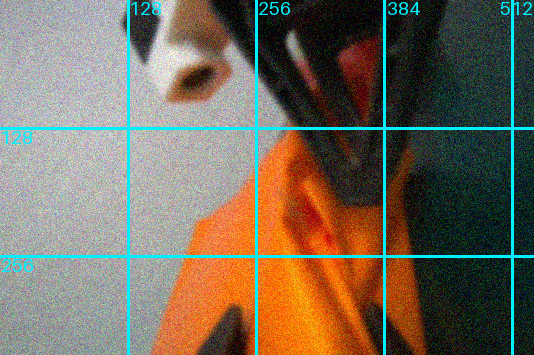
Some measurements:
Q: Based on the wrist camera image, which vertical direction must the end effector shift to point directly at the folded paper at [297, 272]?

up

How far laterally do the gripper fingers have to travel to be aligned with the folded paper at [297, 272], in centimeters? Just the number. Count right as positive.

-0.2

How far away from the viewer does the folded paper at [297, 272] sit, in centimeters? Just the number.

7.1

